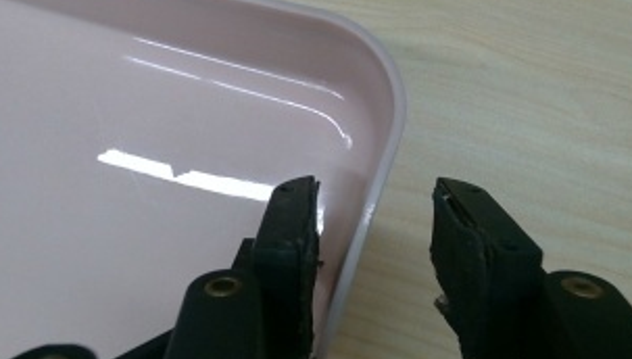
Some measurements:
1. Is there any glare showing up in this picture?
Yes, bright white reflections show on the shiny surface of the tray.
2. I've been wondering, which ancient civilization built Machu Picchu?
the Inca
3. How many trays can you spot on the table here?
just one
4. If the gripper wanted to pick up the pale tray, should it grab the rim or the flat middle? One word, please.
Rim
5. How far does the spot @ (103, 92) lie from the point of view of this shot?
206 millimetres.
